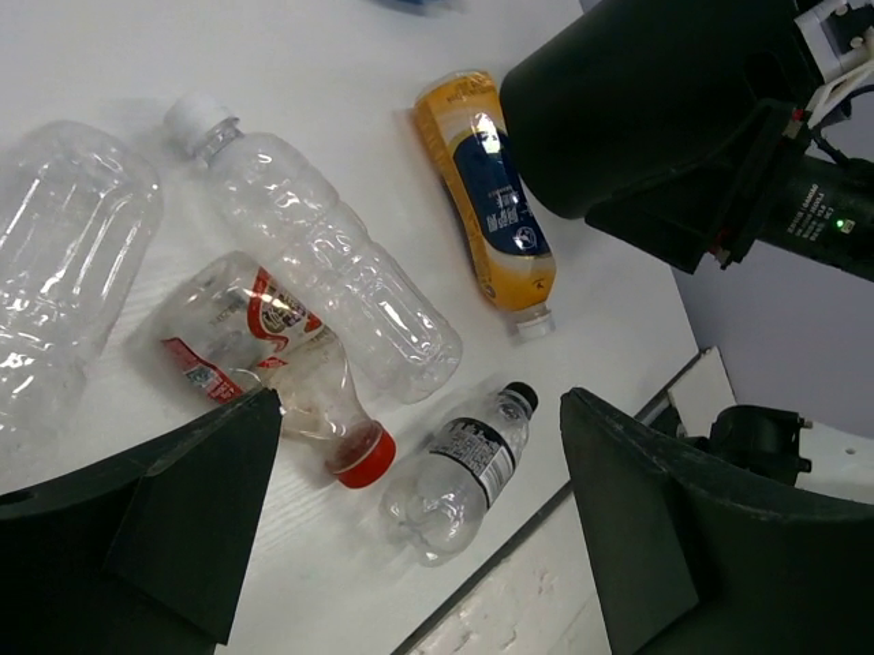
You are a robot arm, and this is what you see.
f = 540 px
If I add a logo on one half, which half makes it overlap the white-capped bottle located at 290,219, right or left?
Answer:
Left.
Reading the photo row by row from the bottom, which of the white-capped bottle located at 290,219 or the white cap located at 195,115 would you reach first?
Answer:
The white-capped bottle.
